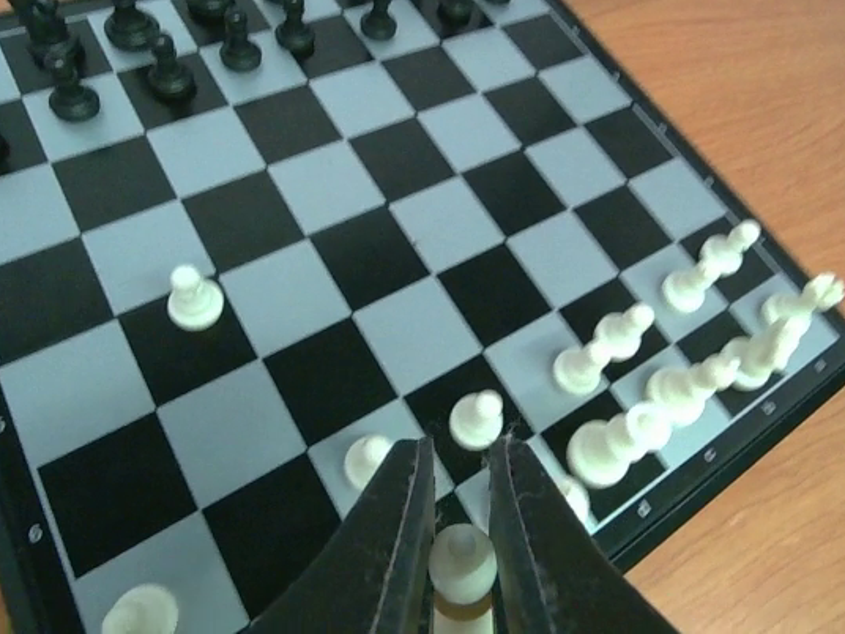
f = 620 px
Planning a pinch grasp on the small white pawn at x=476, y=413: how wide is it (cm)? Tell me briefly.
It measures about 1.6 cm.
